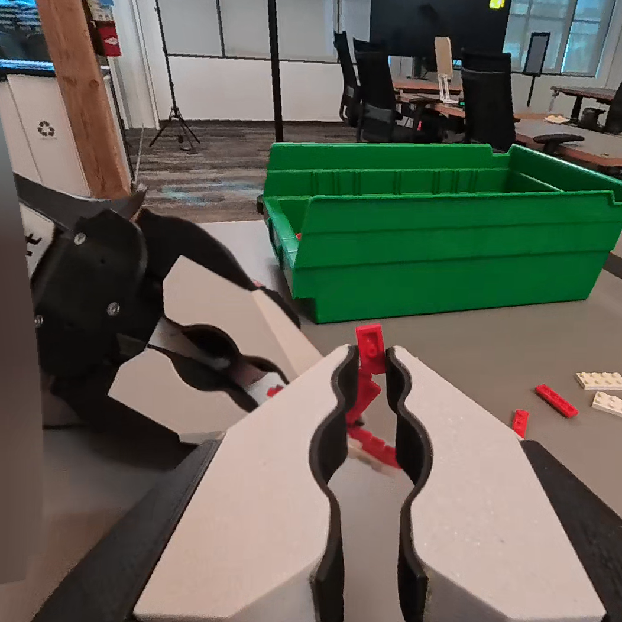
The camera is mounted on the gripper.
Where along the depth axis is the point at [142, 547], counting from the camera (cm)? Reply in plain English.

Estimated at 7.3 cm.

From this vantage point, how far off is the point at [454, 236] (cm)? Reply in plain English.

It's 37.2 cm away.

Which is farther away in this picture, the point at [63, 143] or the point at [225, 397]? Reply in plain English.

I think the point at [63, 143].

